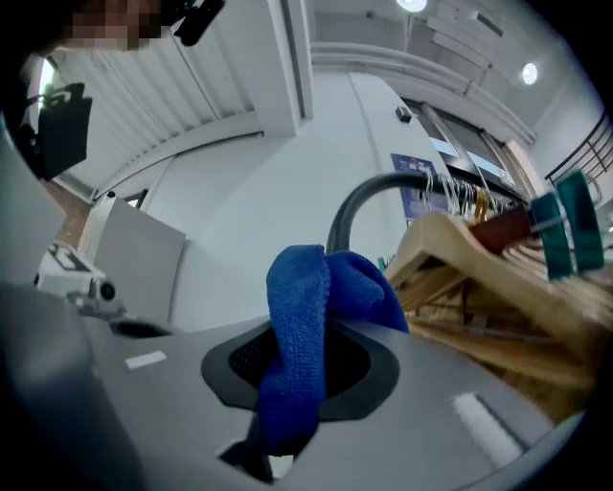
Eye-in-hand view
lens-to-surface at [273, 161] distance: 79.1 cm
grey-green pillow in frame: no
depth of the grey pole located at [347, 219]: 14.0 cm
